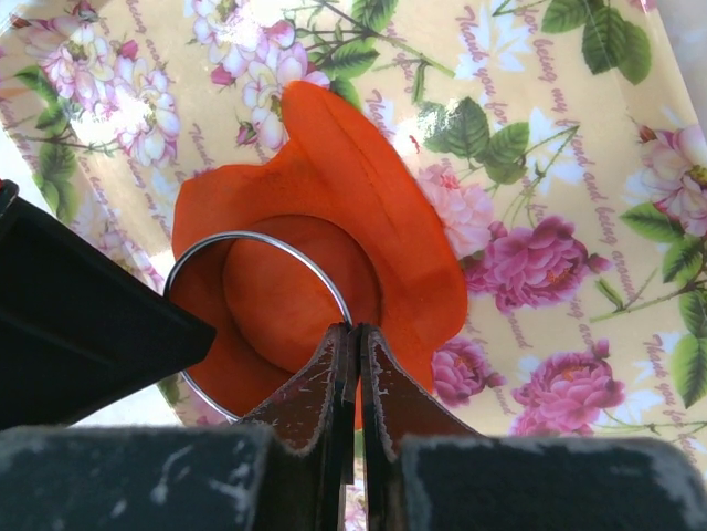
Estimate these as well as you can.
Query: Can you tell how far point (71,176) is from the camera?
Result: 201 mm
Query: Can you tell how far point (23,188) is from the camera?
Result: 220 mm
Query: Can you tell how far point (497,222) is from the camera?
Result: 152 mm
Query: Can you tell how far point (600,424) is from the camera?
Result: 163 mm
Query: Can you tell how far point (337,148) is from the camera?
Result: 161 mm
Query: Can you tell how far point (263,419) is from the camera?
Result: 77 mm
